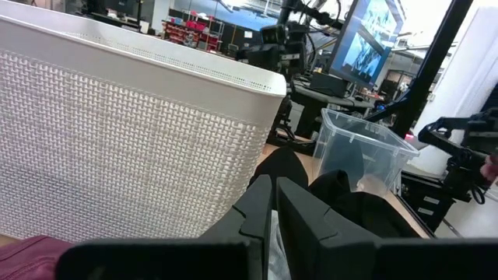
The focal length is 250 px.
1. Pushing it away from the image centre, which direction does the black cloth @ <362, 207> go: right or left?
Right.
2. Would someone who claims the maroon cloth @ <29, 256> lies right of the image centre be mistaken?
Yes.
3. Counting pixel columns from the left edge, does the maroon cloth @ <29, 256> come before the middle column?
Yes.
